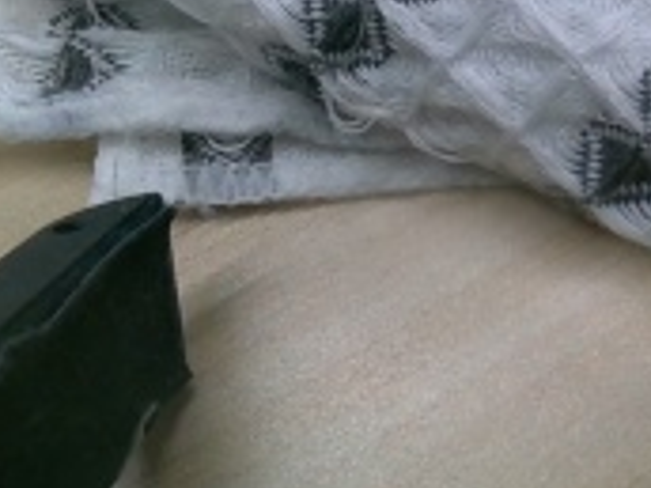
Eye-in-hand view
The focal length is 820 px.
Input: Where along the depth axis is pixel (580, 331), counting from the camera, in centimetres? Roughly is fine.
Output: ~10 cm
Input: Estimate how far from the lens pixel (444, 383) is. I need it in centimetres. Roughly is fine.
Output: ~10 cm
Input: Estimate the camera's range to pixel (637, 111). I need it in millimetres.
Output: ~95 mm
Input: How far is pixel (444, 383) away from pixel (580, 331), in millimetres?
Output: ~18 mm
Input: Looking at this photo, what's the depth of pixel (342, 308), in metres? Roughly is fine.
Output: ~0.11 m
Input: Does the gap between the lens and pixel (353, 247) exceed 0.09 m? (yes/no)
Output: yes
